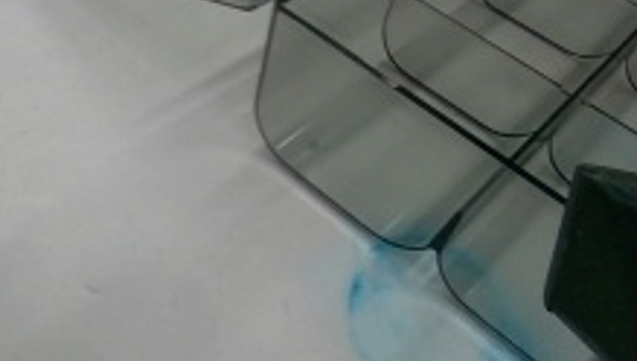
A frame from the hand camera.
### Is the separation between the spot at (562, 97) and the camera under 34 cm?
A: Yes
B: No
A: Yes

### From where this photo was taken, how far away is the spot at (103, 10)?
A: 34.0 cm
B: 20.4 cm
C: 12.2 cm
B: 20.4 cm

### how much further is the spot at (461, 91) than the spot at (318, 91) from the cam
A: 6.5 cm
B: 4.0 cm
A: 6.5 cm

### Tell me the distance from the camera to the spot at (225, 275).
A: 7.0 cm
B: 15.2 cm
B: 15.2 cm

### From the camera, how far is the spot at (18, 199)?
A: 27.6 cm
B: 51.0 cm
C: 8.1 cm
D: 14.9 cm
D: 14.9 cm

### Is the spot at (385, 321) more distant from the camera than 7 cm?
A: No
B: Yes
B: Yes

